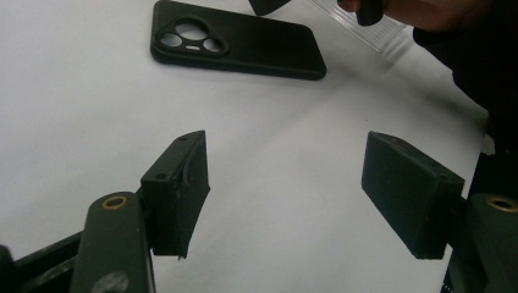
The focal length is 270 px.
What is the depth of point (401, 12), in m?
0.24
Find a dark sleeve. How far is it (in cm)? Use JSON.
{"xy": [477, 51], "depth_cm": 24.3}
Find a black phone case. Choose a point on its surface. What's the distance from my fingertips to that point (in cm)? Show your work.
Where the fingertips would meet: at (282, 151), depth ≈ 11.2 cm
Black phone case: at (269, 47), depth ≈ 25.7 cm
Ahead = object depth − fingertip depth = 25.7 − 11.2 = 14.5 cm
Right of the fingertips ≈ 0.0 cm
Down from the fingertips ≈ -9.9 cm
Straight-line distance = √(ahead² + right² + down²) = √(14.5² + 0.0² + (-9.9)²) = 17.6 cm
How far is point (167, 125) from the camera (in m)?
0.19
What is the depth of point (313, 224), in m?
0.19
